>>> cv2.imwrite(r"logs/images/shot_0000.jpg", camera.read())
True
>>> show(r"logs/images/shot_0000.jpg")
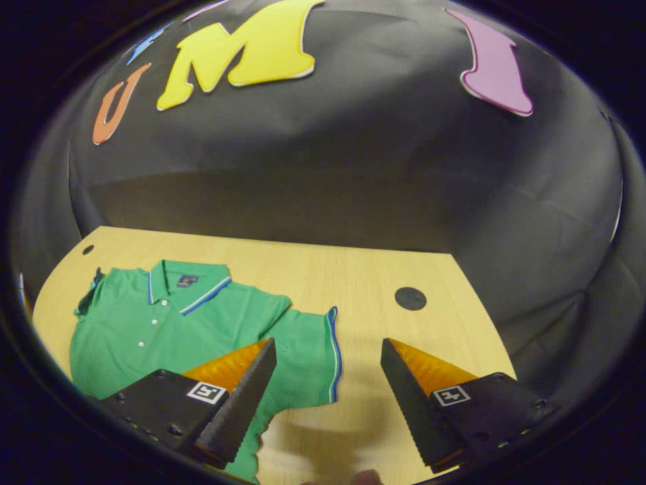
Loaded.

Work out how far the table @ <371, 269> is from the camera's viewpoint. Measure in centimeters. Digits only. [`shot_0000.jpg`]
37.6
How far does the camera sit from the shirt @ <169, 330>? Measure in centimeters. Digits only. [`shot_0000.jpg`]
21.3
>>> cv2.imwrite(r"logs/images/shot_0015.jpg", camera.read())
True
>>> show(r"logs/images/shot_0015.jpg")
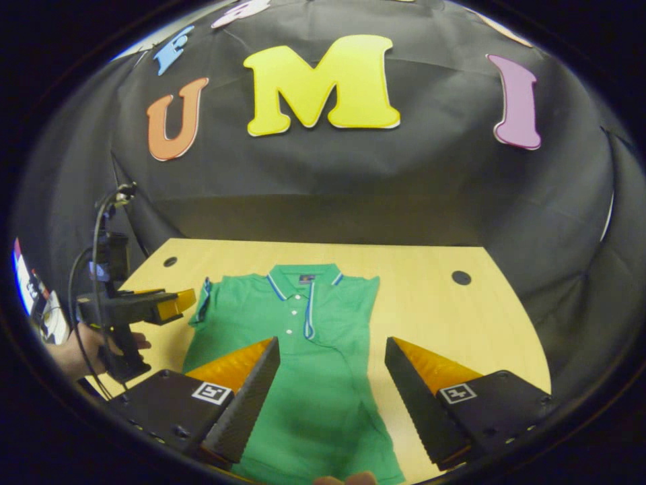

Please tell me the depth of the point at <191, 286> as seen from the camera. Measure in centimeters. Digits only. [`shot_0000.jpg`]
29.5
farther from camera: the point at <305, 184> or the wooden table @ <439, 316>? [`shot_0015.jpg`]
point at <305, 184>
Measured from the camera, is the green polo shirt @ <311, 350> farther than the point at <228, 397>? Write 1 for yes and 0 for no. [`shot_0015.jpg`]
1
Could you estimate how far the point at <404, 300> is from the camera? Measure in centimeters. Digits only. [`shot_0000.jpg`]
30.6
